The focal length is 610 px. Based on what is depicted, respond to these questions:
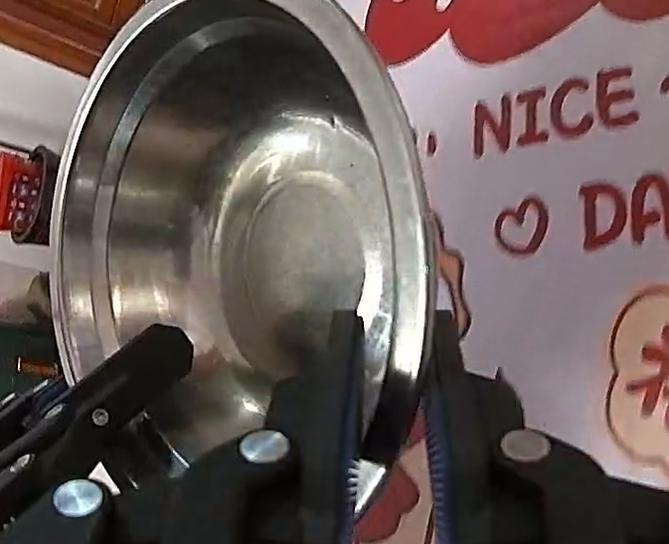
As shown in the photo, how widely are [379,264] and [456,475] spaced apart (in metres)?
0.088

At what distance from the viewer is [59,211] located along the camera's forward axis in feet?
0.622

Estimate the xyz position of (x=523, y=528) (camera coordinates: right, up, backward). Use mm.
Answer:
(24, -35, -74)

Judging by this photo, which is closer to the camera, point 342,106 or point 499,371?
point 342,106

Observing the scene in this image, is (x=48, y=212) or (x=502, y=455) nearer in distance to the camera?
(x=502, y=455)

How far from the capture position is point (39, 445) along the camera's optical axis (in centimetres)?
15.0

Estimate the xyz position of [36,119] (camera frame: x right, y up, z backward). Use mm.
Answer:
(-890, 412, -1601)

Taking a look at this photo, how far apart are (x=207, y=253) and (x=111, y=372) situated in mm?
56

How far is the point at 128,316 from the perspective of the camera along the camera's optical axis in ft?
0.669

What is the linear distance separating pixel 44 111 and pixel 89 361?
1.624 meters

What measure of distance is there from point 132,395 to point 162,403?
22mm

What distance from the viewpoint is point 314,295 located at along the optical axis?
18.7 centimetres

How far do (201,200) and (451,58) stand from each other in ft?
0.653

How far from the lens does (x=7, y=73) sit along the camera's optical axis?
1.382 meters

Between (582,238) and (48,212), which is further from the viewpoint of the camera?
(48,212)

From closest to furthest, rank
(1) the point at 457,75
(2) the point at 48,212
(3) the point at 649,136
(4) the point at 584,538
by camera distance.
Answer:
(4) the point at 584,538
(3) the point at 649,136
(1) the point at 457,75
(2) the point at 48,212

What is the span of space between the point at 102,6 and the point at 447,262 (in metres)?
1.381

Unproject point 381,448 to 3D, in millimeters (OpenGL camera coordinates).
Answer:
(8, -33, -111)

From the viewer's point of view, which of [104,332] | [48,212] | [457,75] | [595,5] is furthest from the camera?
[48,212]

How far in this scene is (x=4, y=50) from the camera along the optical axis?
1276 millimetres

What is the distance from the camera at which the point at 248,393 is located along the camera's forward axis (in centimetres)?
19.8

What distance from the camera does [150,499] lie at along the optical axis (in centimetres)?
8.3

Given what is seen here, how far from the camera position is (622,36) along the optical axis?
0.260 m
